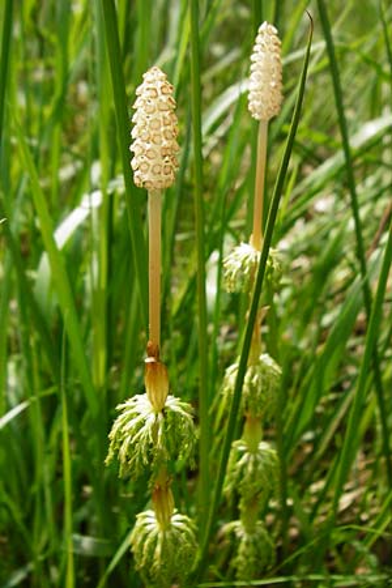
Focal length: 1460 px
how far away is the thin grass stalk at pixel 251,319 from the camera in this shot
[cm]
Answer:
Roughly 31.3 centimetres.
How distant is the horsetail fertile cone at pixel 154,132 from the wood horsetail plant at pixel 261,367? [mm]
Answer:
Roughly 96 millimetres.
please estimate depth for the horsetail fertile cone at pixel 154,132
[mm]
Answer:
Roughly 286 millimetres.
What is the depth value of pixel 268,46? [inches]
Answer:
Roughly 12.5 inches.
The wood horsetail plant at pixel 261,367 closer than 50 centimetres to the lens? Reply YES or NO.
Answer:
YES.
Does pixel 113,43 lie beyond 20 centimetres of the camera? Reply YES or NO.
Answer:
YES.
